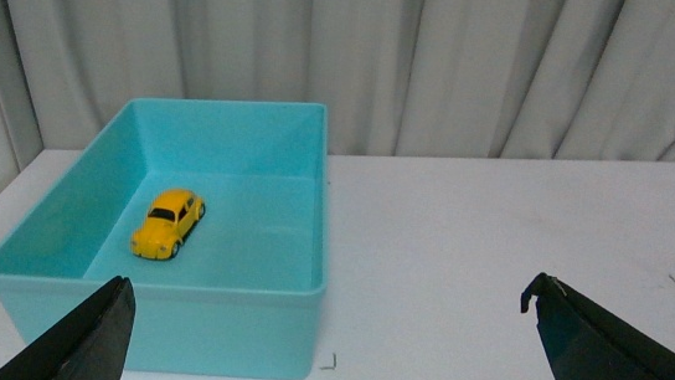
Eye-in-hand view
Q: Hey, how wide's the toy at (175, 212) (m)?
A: 0.045 m
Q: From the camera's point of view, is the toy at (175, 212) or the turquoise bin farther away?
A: the turquoise bin
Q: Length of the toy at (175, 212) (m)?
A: 0.087 m
